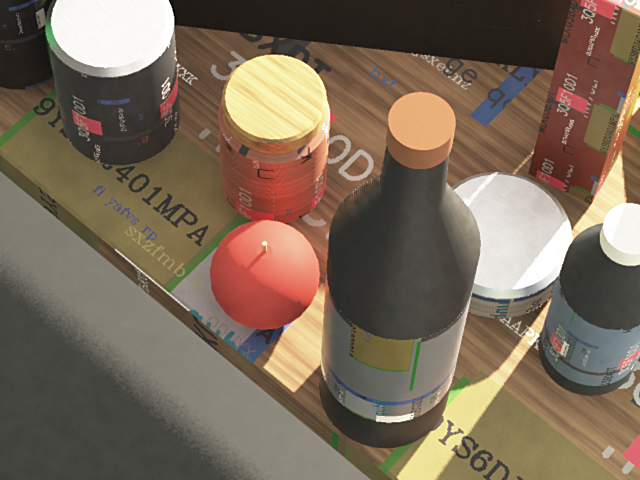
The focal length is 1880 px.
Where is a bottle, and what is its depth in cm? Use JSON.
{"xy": [398, 285], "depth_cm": 91.1}
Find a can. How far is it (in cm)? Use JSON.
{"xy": [514, 243], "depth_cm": 110.9}
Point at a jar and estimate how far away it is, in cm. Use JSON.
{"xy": [273, 139], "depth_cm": 106.3}
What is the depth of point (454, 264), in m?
0.914
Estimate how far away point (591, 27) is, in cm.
101.5
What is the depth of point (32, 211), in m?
2.058
